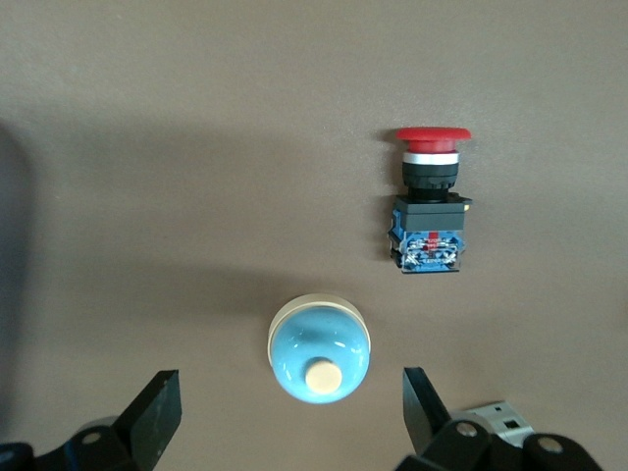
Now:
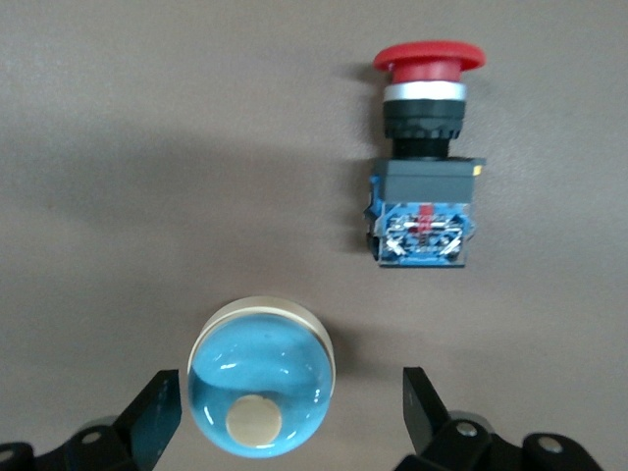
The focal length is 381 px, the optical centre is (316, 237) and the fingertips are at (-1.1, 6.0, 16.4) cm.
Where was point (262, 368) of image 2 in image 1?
[326, 342]
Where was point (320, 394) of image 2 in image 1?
[363, 358]
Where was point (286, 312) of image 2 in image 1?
[335, 304]
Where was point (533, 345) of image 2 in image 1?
[508, 319]
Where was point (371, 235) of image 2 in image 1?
[395, 250]
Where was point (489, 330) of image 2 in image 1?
[477, 310]
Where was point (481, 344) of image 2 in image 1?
[471, 321]
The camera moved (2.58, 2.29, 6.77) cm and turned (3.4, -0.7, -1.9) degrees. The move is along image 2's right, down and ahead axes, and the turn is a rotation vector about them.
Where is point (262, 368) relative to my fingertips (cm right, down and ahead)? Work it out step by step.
Same point in image 1: (326, 342)
Lens distortion: small
Without the rotation = (326, 342) rotated by (-3.4, 0.7, 1.9) degrees = (327, 367)
Parallax in x = 327 − 262 = 65 px
Pixels from centre = 327 − 316 = 11 px
Depth = (focal length × move right − pixels from centre × move ahead) ÷ parallax = (381 × 2.58 − 11 × 6.77) ÷ 65 = (982.98 − 74.47) ÷ 65 = 908.51 ÷ 65 = 14.0 cm
Right of the camera = (x − centre x) × depth ÷ focal length = (262 − 316) × 14.0 ÷ 381 = -2.0 cm
Down from the camera = (y − centre y) × depth ÷ focal length = (368 − 237) × 14.0 ÷ 381 = 4.8 cm
From the fingertips = (right, down, depth) − fingertips = (-2.0, 4.8, 14.0) − (-1.1, 6.0, 16.4) = (-0.9, -1.2, -2.4) cm
If I closed now, would that point be between the fingertips? maybe
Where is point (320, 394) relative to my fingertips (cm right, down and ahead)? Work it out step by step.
Same point in image 1: (363, 358)
Lens distortion: small
Without the rotation = (363, 358) rotated by (-3.4, 0.7, 1.9) degrees = (364, 385)
Parallax in x = 364 − 320 = 44 px
Pixels from centre = 364 − 316 = 48 px
Depth = (focal length × move right − pixels from centre × move ahead) ÷ parallax = (381 × 2.58 − 48 × 6.77) ÷ 44 = (982.98 − 324.96) ÷ 44 = 658.02 ÷ 44 = 15.0 cm
Right of the camera = (x − centre x) × depth ÷ focal length = (320 − 316) × 15.0 ÷ 381 = 0.2 cm
Down from the camera = (y − centre y) × depth ÷ focal length = (394 − 237) × 15.0 ÷ 381 = 6.2 cm
From the fingertips = (right, down, depth) − fingertips = (0.2, 6.2, 15.0) − (-1.1, 6.0, 16.4) = (1.3, 0.2, -1.4) cm
If I closed now, would that point be between the fingertips? yes
